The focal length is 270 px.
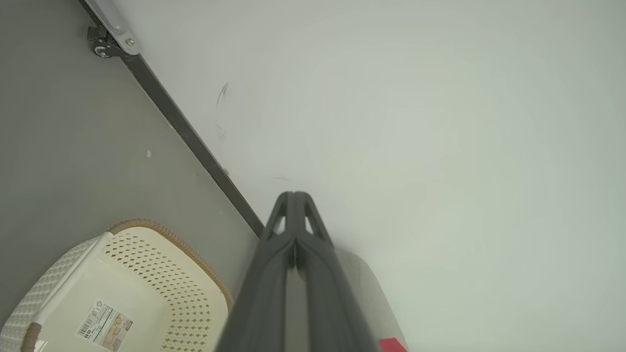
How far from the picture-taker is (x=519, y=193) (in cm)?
63.9

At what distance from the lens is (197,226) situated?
0.65 metres

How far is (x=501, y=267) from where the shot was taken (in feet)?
2.66

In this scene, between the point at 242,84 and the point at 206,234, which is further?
the point at 206,234

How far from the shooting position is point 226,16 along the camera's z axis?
0.48m

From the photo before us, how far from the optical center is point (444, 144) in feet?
1.93

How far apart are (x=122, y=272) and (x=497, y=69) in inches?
29.87

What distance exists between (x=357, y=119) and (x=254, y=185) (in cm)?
34.9

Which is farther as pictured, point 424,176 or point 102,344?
point 424,176

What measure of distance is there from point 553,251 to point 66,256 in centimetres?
108.0

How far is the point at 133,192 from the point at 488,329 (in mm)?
1294

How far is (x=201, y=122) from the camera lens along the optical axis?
25.20 inches

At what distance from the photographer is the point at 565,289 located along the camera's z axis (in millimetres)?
837

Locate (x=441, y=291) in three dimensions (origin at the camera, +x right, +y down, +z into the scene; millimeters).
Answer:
(434, 392, 935)

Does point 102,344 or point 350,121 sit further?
point 350,121

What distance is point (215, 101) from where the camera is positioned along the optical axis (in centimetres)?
59.7

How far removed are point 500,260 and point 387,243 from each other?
1.055 ft

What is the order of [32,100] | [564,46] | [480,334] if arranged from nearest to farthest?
[32,100] → [564,46] → [480,334]

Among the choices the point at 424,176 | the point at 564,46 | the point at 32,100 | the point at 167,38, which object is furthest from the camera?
the point at 424,176

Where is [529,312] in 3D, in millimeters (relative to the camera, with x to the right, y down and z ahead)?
(746, 470, 938)

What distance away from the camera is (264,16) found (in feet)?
1.54

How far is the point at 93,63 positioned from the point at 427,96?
2.179 feet

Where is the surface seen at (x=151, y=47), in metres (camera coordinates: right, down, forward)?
(-0.342, -0.271, 0.531)
